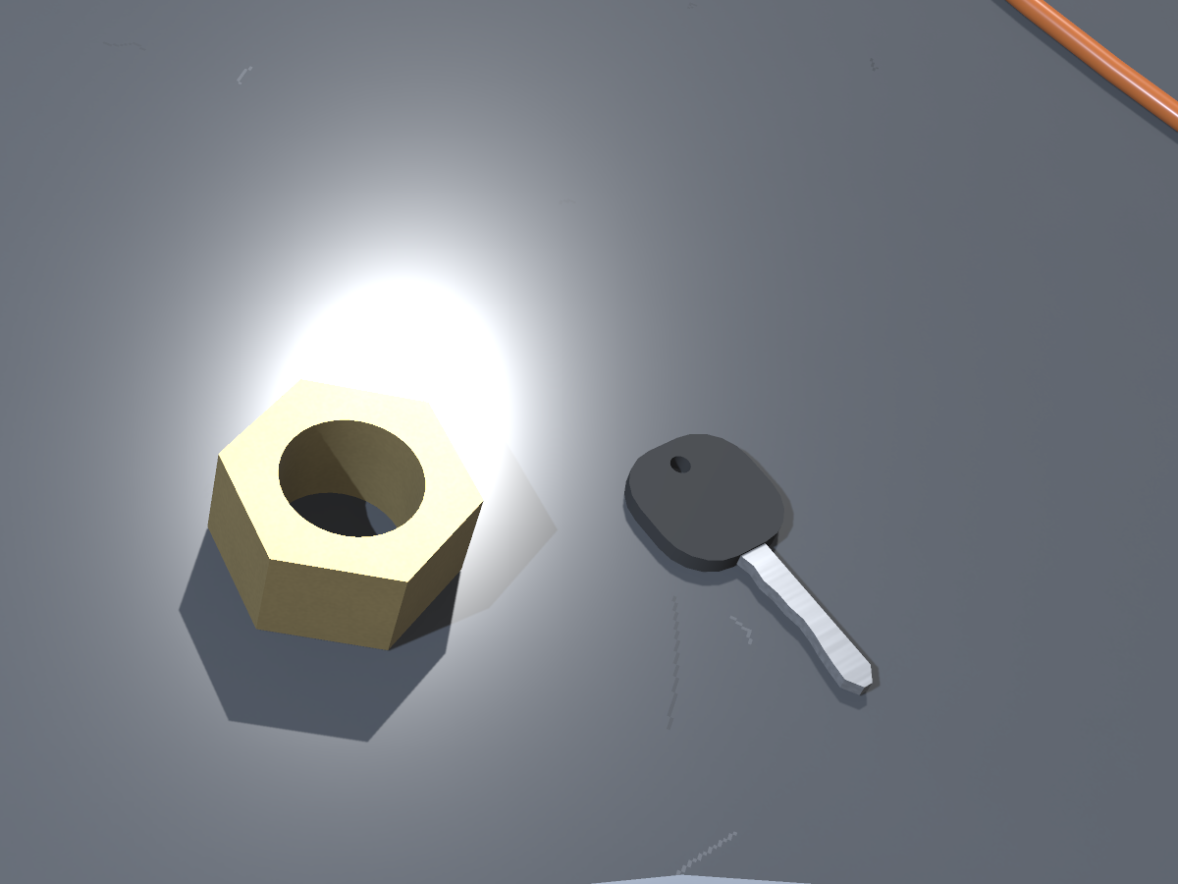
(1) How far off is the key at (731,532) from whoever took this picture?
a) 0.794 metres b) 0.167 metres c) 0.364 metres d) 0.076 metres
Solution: c)
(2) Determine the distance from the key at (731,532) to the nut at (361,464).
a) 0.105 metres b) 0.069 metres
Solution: b)
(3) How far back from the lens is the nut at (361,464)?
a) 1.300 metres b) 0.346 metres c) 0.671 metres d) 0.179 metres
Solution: b)
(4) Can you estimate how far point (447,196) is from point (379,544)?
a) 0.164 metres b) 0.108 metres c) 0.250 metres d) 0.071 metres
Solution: b)
